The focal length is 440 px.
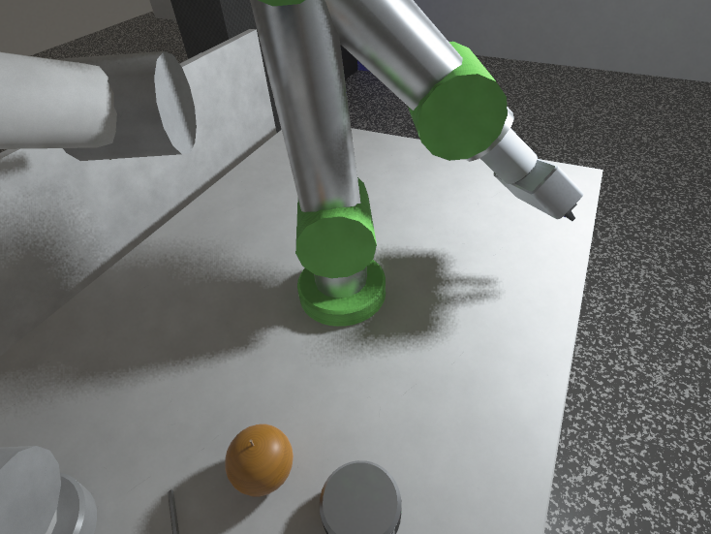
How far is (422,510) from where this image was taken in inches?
18.81

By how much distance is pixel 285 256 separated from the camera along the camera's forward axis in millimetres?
795

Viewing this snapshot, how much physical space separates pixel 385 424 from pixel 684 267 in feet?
5.454

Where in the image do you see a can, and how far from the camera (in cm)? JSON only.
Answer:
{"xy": [360, 508], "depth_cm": 45.0}

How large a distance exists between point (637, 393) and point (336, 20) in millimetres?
1377

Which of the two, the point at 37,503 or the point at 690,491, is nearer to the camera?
the point at 37,503

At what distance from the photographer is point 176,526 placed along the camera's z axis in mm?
476

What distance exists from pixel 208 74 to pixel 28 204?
47.4 cm

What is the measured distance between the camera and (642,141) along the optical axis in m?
2.376

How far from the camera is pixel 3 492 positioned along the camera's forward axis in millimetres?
378

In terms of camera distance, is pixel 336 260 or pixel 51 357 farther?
pixel 51 357

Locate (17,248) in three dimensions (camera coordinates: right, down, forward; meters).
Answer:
(-0.553, -0.030, 0.728)

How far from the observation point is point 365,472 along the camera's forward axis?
1.562 ft

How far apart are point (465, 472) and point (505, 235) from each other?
0.441 metres

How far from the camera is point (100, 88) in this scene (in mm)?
379

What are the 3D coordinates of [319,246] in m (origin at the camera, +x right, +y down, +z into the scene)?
(-0.047, -0.026, 0.572)

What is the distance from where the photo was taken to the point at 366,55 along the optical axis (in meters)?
0.463

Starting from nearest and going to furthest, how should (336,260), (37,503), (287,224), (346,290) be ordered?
(37,503) → (336,260) → (346,290) → (287,224)
